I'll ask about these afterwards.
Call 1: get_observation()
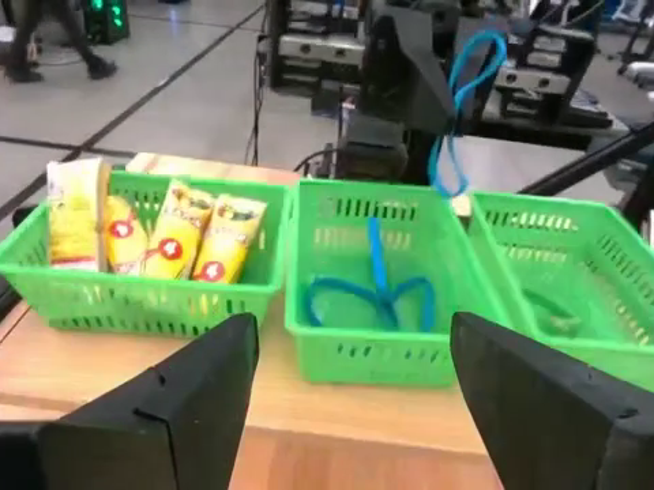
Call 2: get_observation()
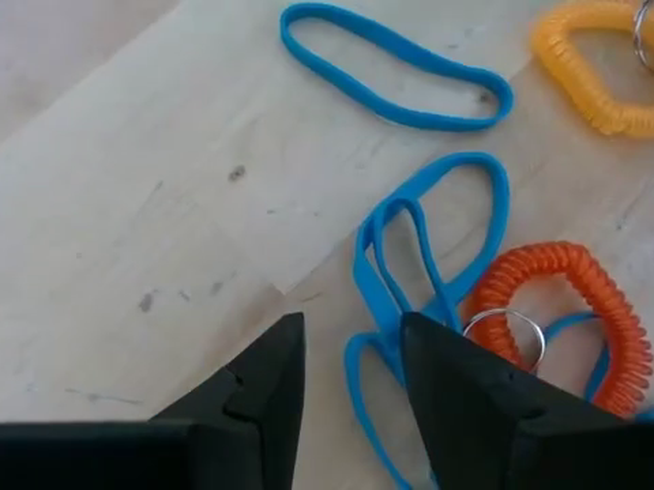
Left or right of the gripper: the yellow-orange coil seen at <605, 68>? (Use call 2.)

right

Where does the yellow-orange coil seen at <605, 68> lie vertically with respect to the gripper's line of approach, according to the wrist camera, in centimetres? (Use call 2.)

6.2 cm up

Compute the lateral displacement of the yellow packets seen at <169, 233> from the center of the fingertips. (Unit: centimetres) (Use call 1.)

9.8 cm to the left

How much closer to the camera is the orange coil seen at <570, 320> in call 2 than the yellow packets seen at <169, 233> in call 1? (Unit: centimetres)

13.3 cm

